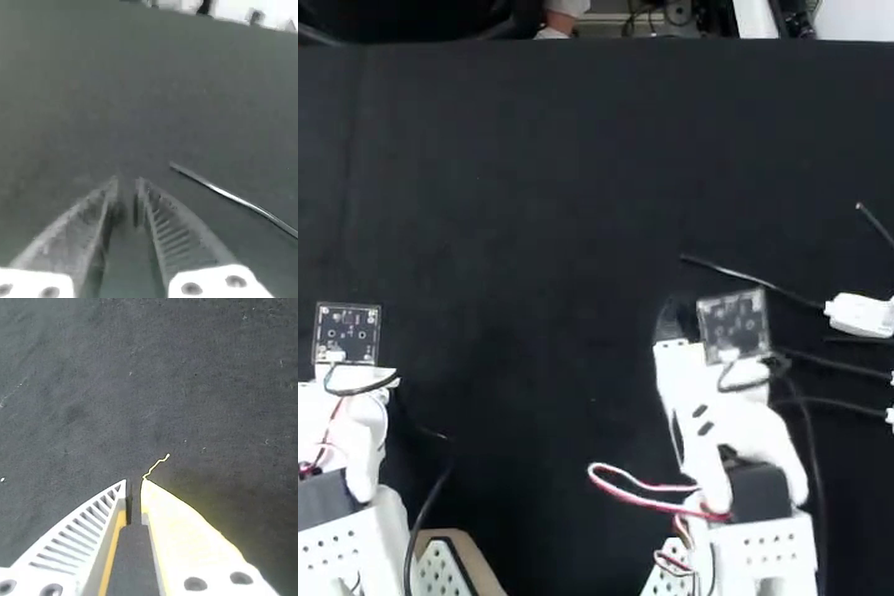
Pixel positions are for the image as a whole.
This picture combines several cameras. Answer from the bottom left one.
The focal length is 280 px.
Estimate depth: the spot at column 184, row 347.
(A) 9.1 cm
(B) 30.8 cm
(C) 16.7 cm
C
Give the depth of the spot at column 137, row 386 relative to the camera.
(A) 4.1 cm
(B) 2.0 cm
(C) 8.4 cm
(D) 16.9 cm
D
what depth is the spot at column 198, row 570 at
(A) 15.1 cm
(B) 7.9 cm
B
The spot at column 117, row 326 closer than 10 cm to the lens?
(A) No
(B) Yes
A
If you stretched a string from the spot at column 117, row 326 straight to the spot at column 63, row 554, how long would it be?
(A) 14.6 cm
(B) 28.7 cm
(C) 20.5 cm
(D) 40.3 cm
A
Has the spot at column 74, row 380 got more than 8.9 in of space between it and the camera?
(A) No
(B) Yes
A
